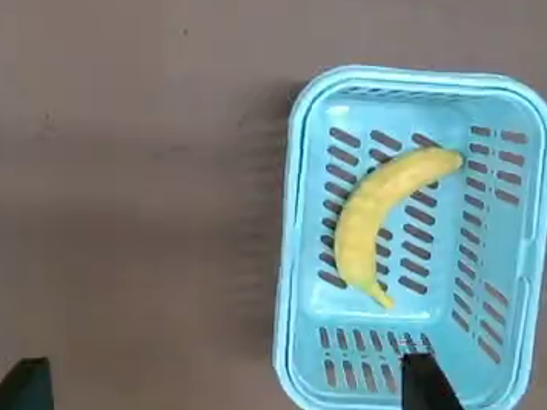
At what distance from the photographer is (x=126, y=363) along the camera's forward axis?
2.070 ft

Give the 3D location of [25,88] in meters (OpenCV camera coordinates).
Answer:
(-0.248, -0.117, 0.580)

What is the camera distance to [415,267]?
616 mm

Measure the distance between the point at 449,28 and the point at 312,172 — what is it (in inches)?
7.72

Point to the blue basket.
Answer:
[309, 241]

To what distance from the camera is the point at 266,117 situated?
1.929 feet

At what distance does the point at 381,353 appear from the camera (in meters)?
0.568

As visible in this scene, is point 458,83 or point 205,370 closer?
point 458,83

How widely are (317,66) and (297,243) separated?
20.5 centimetres

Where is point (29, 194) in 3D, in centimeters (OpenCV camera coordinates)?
(-24.7, -1.1, 59.9)

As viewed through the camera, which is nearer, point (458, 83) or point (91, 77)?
point (458, 83)

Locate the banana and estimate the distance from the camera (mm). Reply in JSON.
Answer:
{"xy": [357, 231], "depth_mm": 584}

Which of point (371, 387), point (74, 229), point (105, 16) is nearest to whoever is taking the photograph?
point (371, 387)

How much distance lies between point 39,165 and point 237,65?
0.224 m

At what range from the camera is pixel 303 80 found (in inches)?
22.92

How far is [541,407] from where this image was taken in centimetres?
64.6

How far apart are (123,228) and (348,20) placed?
30.6cm

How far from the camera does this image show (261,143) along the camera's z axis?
1.945 ft

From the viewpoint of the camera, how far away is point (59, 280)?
2.017 feet
